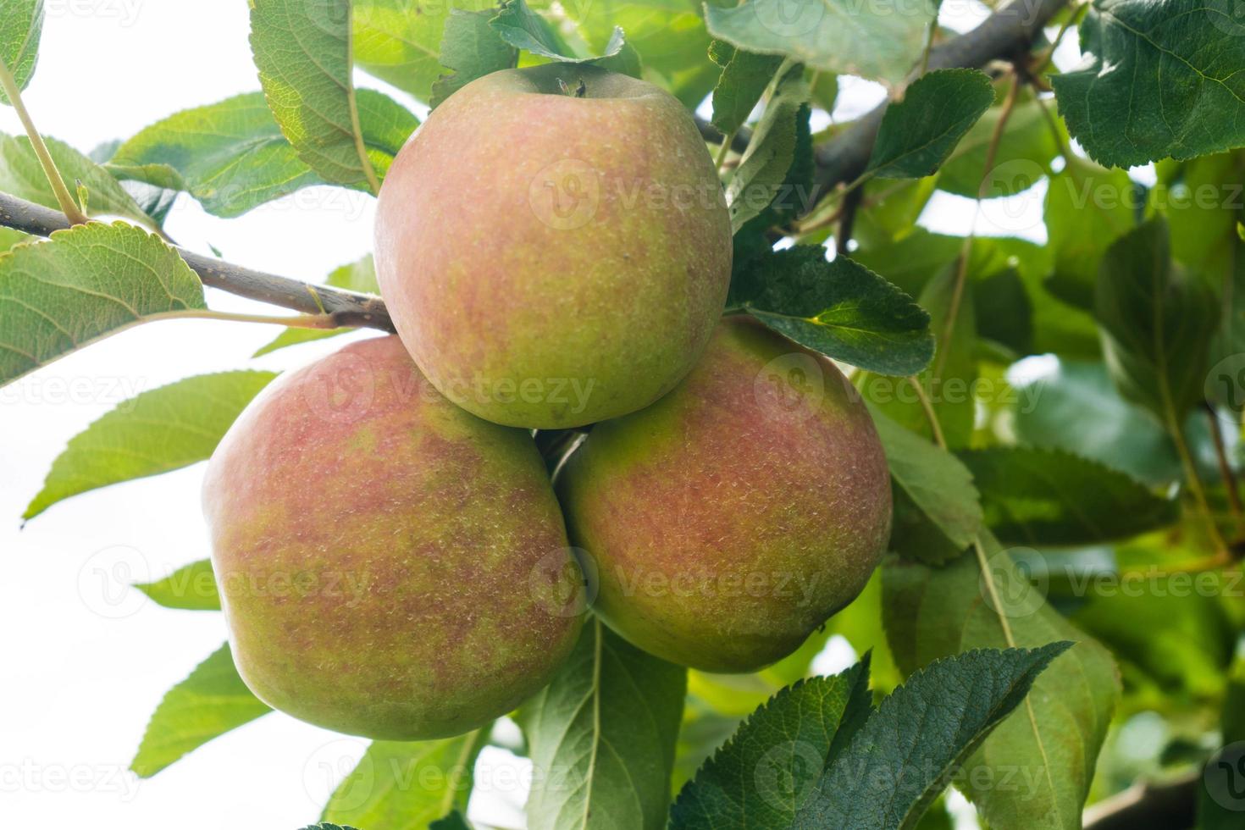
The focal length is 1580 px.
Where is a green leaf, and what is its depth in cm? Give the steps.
Location: (150, 434)
Opposite edges: (23, 514), (272, 373)
Size in pixels = √((272 - 23)² + (514 - 373)²) = 286 px
Physical size ≈ 6.8 cm
Distance = focal length × physical size / size in pixels = 1580 × 6.8 / 286 = 37.6 cm
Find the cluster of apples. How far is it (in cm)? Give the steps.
Location: (498, 354)
Opposite edges: (284, 707), (727, 214)
Size in pixels = √((727 - 284)² + (707 - 214)²) = 663 px
Physical size ≈ 12.6 cm
Distance = focal length × physical size / size in pixels = 1580 × 12.6 / 663 = 30.0 cm
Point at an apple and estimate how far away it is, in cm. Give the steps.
Location: (386, 550)
Opposite edges: (270, 386), (498, 715)
Size in pixels = √((498 - 270)² + (715 - 386)²) = 400 px
Physical size ≈ 7.6 cm
Distance = focal length × physical size / size in pixels = 1580 × 7.6 / 400 = 30.0 cm
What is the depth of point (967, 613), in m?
0.371
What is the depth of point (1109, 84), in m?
0.330
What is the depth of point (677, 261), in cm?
28.3
